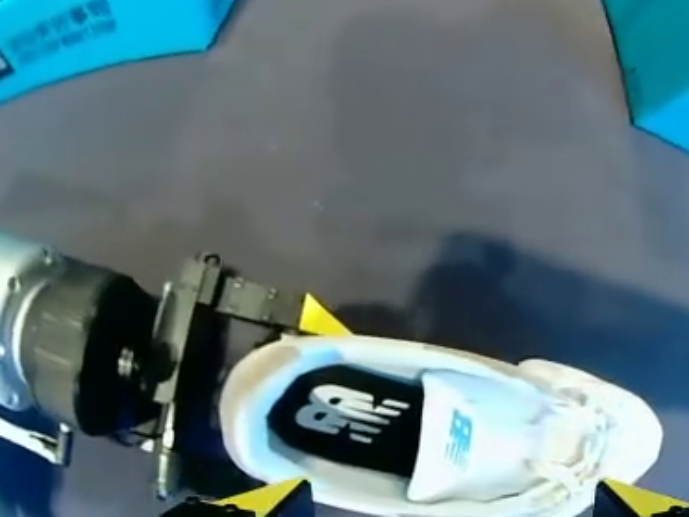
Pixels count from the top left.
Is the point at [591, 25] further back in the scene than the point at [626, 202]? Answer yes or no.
yes

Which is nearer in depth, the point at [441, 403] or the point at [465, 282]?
The point at [441, 403].

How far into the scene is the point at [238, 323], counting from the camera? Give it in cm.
25.1 centimetres, roughly.

